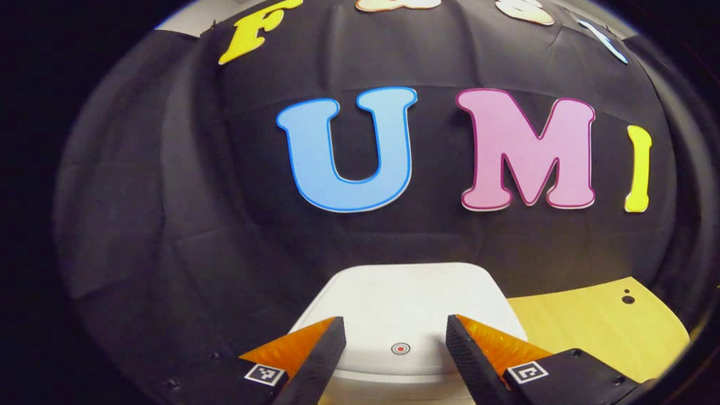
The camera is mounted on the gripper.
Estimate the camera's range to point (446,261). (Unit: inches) 20.5 in.
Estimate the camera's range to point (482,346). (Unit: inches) 3.2 in.
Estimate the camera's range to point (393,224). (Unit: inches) 20.6 in.
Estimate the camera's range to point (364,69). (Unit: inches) 17.2 in.
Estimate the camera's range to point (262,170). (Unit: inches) 22.8 in.
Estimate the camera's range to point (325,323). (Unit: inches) 5.1 in.
